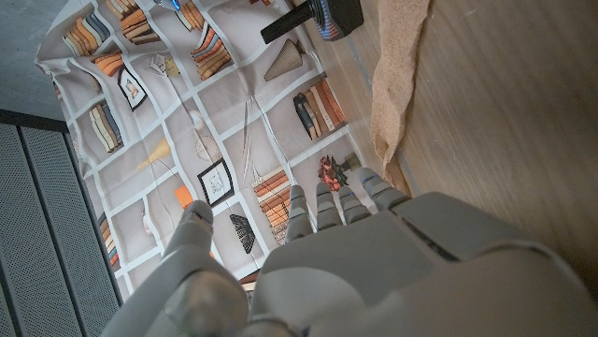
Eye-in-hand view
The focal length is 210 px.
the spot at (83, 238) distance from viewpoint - 125 centimeters
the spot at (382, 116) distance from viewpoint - 25 centimeters
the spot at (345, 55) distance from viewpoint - 35 centimeters
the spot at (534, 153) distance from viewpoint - 11 centimeters
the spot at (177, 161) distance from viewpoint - 63 centimeters
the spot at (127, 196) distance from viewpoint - 68 centimeters
